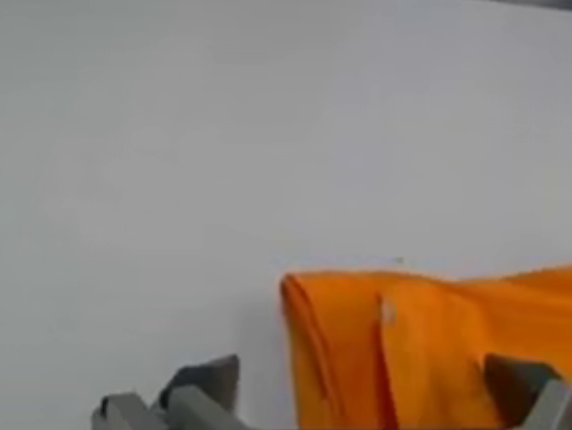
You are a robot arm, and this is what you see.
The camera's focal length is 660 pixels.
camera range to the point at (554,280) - 28.0cm.
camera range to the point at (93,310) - 25.6cm.
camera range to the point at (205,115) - 39.0cm.
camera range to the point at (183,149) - 35.8cm.
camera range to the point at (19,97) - 38.6cm.
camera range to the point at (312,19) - 54.2cm.
